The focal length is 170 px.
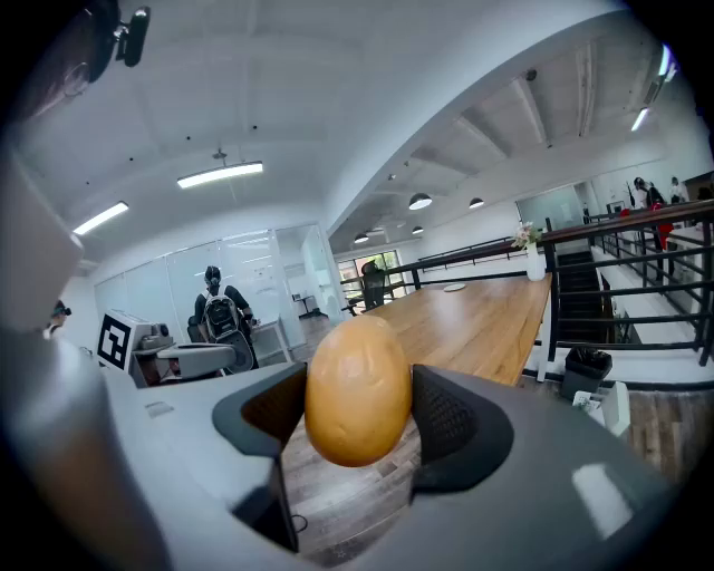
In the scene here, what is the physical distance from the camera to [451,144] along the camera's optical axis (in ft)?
10.862

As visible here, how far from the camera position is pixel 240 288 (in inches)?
112.07

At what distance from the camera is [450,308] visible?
0.792 m

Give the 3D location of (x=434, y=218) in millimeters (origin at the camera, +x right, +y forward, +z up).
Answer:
(3379, 6916, 3014)

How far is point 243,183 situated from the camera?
2710 mm

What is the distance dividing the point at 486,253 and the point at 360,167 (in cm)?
196.3

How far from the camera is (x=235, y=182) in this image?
8.537ft

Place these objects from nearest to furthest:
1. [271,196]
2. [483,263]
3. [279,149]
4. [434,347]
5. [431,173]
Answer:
[434,347] < [279,149] < [271,196] < [431,173] < [483,263]

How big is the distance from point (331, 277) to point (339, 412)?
12.062 ft

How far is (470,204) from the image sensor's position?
4.769 meters

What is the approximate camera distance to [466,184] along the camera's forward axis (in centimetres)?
523.3

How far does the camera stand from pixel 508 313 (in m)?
0.513

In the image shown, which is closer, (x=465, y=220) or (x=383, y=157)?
(x=383, y=157)

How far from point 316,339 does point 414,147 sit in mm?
3685

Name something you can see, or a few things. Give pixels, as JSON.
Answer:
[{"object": "food", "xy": [358, 388]}]

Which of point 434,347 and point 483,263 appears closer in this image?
point 434,347

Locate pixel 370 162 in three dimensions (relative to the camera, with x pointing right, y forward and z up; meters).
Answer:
(0.149, 1.872, 1.569)

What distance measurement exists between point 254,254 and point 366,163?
2.626m
